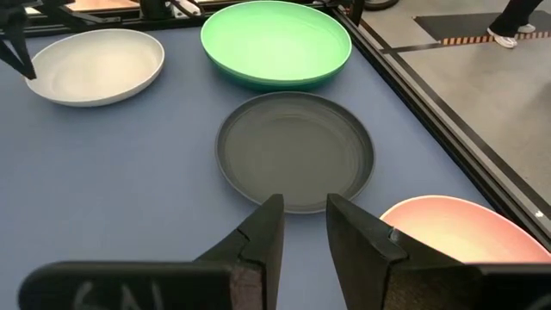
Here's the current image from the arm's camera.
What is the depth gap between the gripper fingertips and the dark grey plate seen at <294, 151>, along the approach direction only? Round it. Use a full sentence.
Only counting the approach direction, the dark grey plate seen at <294, 151> is forward of the fingertip plane by 24 cm.
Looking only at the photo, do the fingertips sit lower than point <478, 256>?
No.
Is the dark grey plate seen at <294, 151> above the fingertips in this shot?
Yes.
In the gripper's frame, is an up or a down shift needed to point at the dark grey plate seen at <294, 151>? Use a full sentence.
In the tool frame, the vertical direction toward the dark grey plate seen at <294, 151> is down.
